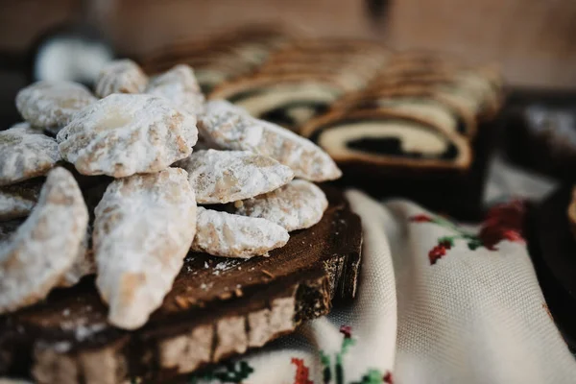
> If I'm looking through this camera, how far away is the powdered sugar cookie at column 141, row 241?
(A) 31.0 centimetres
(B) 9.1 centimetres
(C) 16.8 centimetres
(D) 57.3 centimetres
(A) 31.0 centimetres
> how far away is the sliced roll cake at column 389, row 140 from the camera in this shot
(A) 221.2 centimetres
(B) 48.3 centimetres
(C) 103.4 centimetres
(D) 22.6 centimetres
(B) 48.3 centimetres
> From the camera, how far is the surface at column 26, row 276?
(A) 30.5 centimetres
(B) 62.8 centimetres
(A) 30.5 centimetres
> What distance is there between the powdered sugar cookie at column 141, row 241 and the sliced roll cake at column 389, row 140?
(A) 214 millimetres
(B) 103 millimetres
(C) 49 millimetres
(A) 214 millimetres
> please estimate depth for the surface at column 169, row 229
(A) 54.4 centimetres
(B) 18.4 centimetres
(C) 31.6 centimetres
(C) 31.6 centimetres
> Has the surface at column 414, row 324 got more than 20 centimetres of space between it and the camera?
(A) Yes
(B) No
(A) Yes
